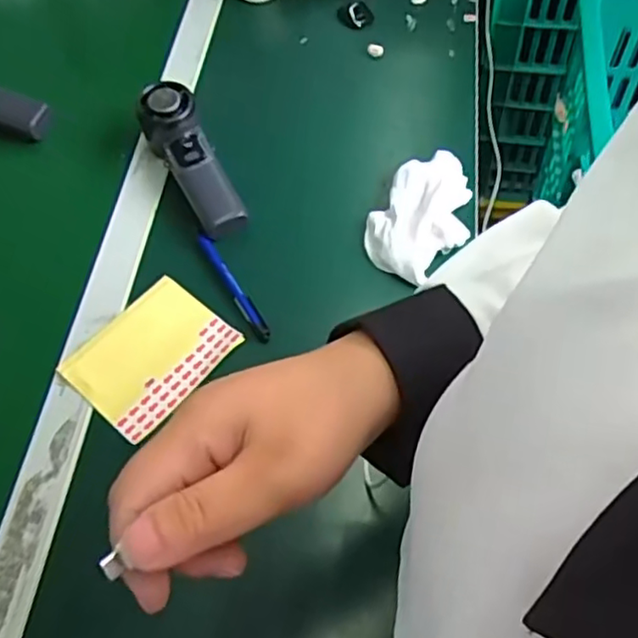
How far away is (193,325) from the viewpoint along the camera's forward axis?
1.785ft

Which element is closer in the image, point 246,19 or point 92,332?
point 92,332

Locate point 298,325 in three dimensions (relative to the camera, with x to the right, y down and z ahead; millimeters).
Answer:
(-24, 7, 743)

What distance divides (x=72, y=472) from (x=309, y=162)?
0.39 meters

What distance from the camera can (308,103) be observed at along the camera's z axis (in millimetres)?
682

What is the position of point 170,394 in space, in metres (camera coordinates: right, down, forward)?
(-0.118, 0.060, 0.512)

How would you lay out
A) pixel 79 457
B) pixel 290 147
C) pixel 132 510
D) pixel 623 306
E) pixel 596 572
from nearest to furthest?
1. pixel 596 572
2. pixel 623 306
3. pixel 132 510
4. pixel 79 457
5. pixel 290 147

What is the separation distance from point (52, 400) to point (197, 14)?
514 millimetres

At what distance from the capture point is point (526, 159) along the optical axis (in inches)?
37.34

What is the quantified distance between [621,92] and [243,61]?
18.06 inches

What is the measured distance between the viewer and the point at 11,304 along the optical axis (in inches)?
31.83

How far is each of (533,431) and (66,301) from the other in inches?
29.84

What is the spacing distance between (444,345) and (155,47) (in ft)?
5.51

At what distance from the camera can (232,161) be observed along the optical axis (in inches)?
26.77

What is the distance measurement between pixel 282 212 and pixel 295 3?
24.8 centimetres

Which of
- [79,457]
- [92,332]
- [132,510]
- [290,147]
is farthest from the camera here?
[290,147]

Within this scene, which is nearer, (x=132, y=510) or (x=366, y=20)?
(x=132, y=510)

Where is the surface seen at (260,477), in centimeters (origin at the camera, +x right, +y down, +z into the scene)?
(-1.9, 5.3, 21.5)

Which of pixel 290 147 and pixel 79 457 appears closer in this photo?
pixel 79 457

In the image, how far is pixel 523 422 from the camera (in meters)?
0.17

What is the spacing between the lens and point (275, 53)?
2.299 feet

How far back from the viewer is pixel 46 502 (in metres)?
0.47

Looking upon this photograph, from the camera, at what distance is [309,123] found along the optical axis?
675 mm
